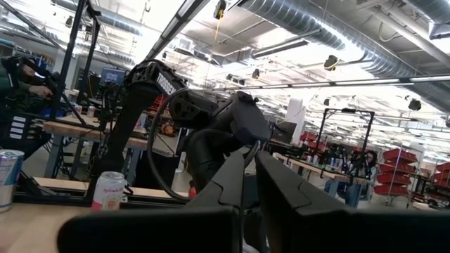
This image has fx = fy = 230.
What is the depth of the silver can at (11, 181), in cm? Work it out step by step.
True size ≈ 13.0 cm
Edge pixels: (11, 150), (11, 204)
Size in the image = 204 − 150 = 54 px
Distance = focal length × true size / size in the image = 230 × 13.0 / 54 = 55.4 cm
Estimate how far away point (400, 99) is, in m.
4.77
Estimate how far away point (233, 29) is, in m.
4.23
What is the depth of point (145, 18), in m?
4.50
